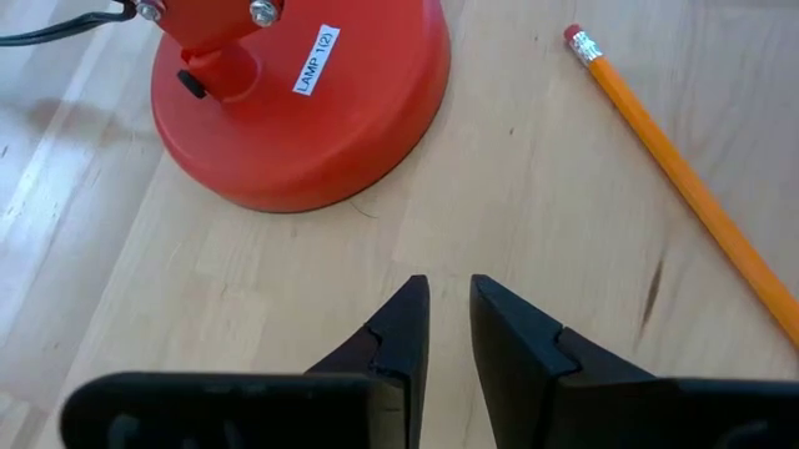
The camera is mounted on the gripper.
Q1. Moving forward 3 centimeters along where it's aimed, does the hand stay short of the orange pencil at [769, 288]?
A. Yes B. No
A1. B

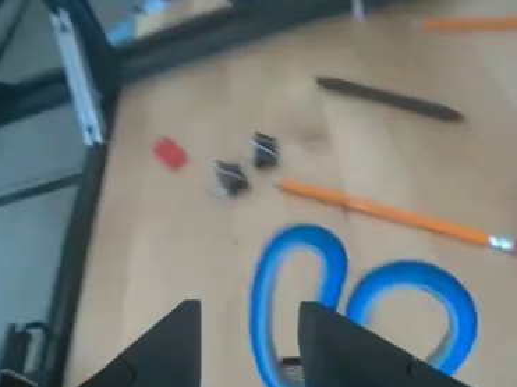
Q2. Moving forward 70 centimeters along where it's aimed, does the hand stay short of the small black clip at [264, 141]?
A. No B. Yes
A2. A

